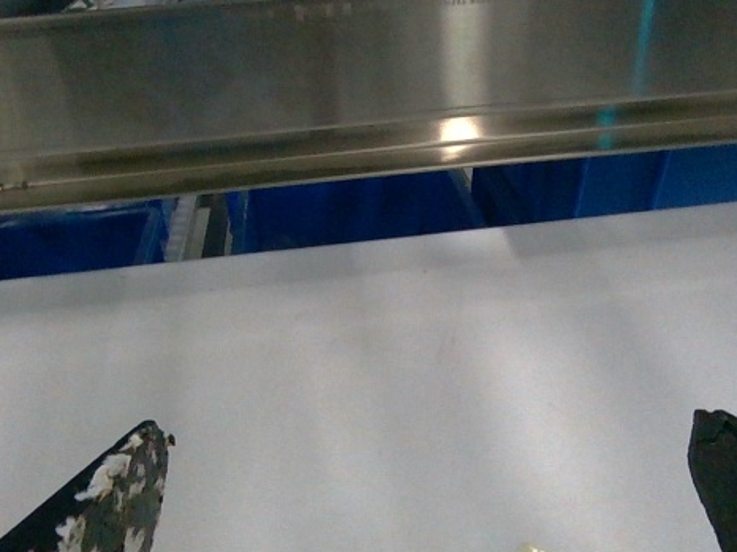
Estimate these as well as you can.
* **measured distance the surface at 388,476 to the surface at 336,271:** 6.1 inches
* **the surface at 386,459 depth estimate:** 12.8 inches
* **farthest of the surface at 336,271 and the surface at 147,475:** The surface at 336,271
* **the surface at 86,451 camera depth:** 13.2 inches
* **measured distance the surface at 386,459 to the surface at 147,475:** 9.7 inches
* **line length the surface at 461,378 to the surface at 393,484:** 3.0 inches
* **estimated depth of the surface at 388,476:** 12.5 inches
